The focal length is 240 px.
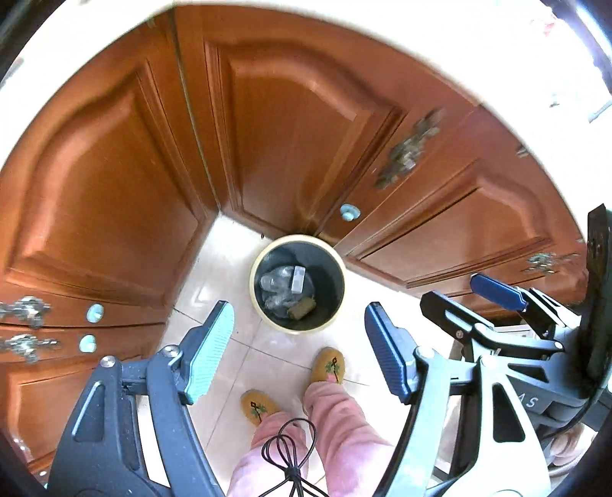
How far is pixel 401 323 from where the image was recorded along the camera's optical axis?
842mm

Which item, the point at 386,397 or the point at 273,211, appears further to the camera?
the point at 386,397

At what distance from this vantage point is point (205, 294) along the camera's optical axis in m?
0.749

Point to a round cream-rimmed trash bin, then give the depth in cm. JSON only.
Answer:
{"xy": [297, 284], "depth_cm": 73.9}

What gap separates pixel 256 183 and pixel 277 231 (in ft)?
0.843

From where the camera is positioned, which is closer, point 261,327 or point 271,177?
point 271,177

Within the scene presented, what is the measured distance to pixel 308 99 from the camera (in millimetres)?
245

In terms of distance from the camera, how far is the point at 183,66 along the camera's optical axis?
0.754 ft

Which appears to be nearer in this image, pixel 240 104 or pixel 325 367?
pixel 240 104

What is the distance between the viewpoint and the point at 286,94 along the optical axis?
0.247 meters

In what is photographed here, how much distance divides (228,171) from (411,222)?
386 millimetres

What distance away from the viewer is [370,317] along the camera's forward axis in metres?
0.106

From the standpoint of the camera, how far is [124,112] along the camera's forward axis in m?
0.202

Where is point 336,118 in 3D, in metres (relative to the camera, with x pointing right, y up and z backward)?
(0.042, 0.148, -0.258)

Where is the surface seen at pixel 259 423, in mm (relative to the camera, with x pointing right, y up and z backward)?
(-149, -630, -612)

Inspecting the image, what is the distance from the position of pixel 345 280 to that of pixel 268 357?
413 millimetres

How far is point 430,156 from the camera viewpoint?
0.249m

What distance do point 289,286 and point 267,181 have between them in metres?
0.391
